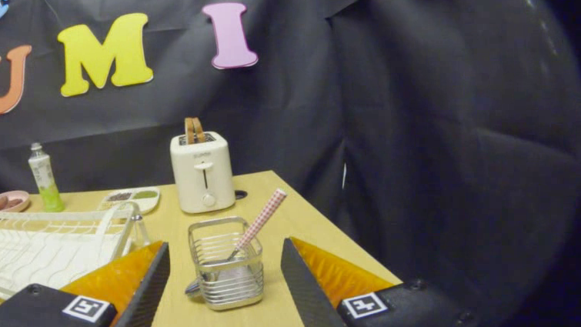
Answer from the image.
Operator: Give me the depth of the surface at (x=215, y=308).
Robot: Its depth is about 0.225 metres.
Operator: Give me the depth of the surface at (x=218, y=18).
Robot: Its depth is about 0.723 metres.
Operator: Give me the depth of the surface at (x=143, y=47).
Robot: Its depth is about 0.642 metres.
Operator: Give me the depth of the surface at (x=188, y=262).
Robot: Its depth is about 0.318 metres.
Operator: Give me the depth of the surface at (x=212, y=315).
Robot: Its depth is about 0.220 metres.
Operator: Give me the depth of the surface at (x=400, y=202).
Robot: Its depth is about 0.750 metres.
